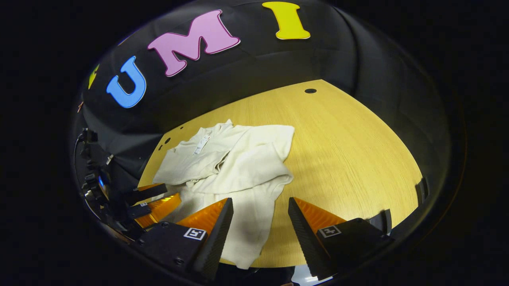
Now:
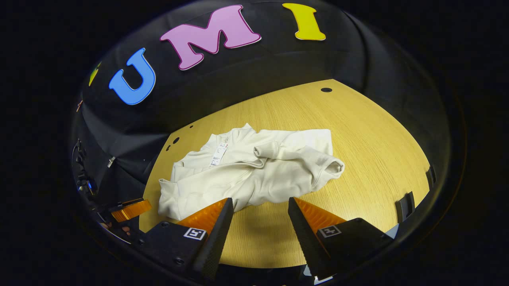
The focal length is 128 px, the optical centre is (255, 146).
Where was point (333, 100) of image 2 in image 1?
[315, 102]
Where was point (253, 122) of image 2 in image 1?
[233, 122]
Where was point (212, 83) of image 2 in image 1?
[197, 87]
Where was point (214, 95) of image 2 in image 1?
[201, 98]
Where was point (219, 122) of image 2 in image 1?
[205, 124]
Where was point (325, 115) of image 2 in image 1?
[298, 116]
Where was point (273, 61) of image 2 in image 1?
[253, 65]
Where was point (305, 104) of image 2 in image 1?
[283, 105]
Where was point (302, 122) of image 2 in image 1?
[274, 123]
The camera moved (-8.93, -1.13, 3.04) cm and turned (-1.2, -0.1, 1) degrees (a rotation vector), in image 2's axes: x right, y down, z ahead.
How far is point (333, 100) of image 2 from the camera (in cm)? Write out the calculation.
In image 1: (315, 102)
Lens distortion: too large to triangulate
Depth by eye ~ 41.6 cm
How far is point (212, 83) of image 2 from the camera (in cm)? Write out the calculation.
In image 1: (197, 87)
Lens distortion: too large to triangulate
Depth by eye ~ 45.9 cm
